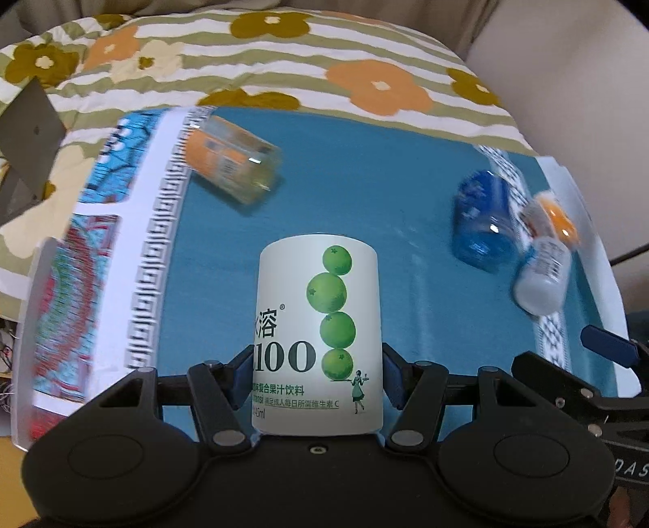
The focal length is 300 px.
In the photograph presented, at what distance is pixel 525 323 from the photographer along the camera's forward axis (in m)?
0.288

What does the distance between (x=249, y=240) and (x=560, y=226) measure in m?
0.372

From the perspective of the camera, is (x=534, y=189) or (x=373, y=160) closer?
(x=373, y=160)

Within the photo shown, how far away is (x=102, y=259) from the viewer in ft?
0.773

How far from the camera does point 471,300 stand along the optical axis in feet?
0.933

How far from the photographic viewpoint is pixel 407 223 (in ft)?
0.996

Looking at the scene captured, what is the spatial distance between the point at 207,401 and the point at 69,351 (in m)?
0.230

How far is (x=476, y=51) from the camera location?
37.12 inches

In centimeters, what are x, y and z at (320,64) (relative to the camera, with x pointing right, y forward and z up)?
(0.5, 67.6, 59.7)

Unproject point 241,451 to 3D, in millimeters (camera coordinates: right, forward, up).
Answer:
(-17, 57, -37)

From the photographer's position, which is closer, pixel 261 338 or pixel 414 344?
pixel 261 338

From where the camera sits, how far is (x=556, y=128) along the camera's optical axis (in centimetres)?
68.1

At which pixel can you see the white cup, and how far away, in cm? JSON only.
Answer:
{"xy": [320, 337], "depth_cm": 11.0}

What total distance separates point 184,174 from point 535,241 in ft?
1.311

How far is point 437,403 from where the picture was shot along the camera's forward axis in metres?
0.075

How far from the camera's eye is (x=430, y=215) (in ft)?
1.028

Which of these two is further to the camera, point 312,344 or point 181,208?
point 181,208

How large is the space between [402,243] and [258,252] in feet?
0.462
